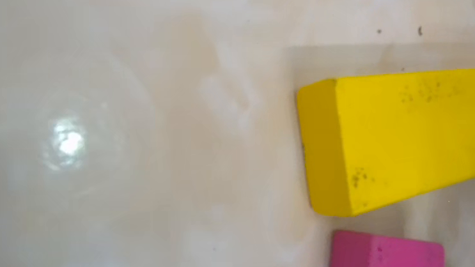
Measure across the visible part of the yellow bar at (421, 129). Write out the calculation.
True size ≈ 2.8 cm
Opposite edges: (414, 73), (429, 190)
Size in the image = √((429 − 414)² + (190 − 73)²) = 118 px
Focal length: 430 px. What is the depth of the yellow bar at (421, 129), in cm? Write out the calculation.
Distance from the camera = focal length × true size / size in the image = 430 × 2.8 / 118 = 10.2 cm
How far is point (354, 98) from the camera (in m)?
0.097
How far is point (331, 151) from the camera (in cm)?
9.8
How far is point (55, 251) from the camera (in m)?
0.077
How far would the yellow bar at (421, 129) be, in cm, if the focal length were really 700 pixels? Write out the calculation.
Distance from the camera = focal length × true size / size in the image = 700 × 2.8 / 118 = 16.6 cm
